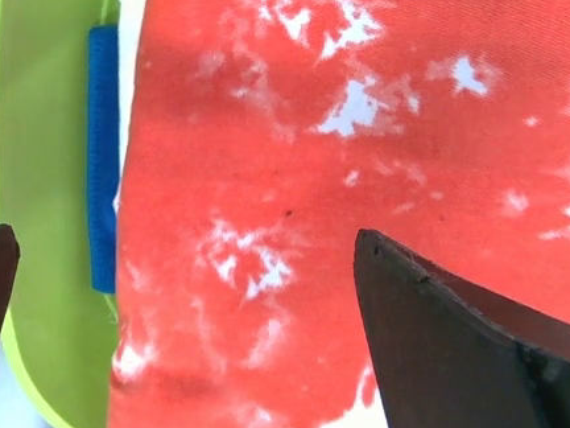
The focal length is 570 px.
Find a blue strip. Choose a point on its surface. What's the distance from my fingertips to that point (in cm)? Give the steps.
Where the fingertips would meet: at (182, 238), depth ≈ 14.9 cm
Blue strip: at (102, 167), depth ≈ 28.3 cm
Forward = object depth - fingertip depth = 28.3 - 14.9 = 13.4 cm
Right of the fingertips ≈ -4.4 cm
Down from the fingertips ≈ -2.0 cm
Distance = sqrt(forward^2 + right^2 + down^2) = sqrt(13.4^2 + (-4.4)^2 + (-2.0)^2) = 14.2 cm
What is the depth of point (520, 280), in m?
0.191
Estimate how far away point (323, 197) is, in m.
0.206
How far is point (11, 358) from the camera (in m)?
0.267
